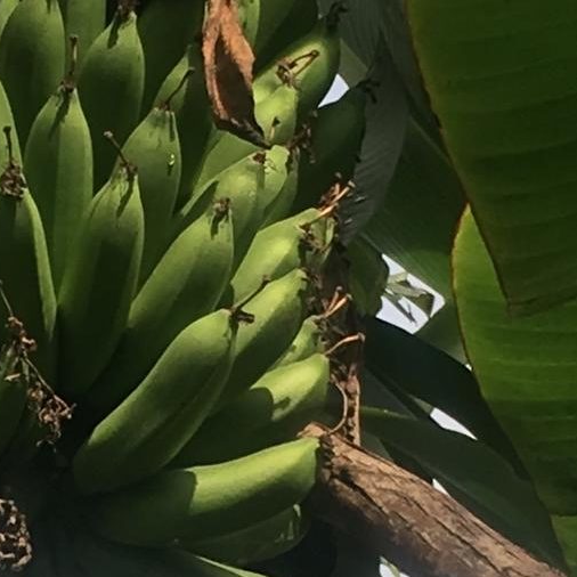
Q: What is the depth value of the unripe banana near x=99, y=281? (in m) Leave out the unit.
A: 1.015
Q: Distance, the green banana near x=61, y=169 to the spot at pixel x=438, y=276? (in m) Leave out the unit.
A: 0.501
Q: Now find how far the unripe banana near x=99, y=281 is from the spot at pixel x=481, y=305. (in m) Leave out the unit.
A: 0.243
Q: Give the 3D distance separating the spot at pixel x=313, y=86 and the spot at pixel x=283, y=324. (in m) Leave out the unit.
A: 0.198
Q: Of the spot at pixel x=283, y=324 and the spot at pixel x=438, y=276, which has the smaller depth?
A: spot at pixel x=283, y=324
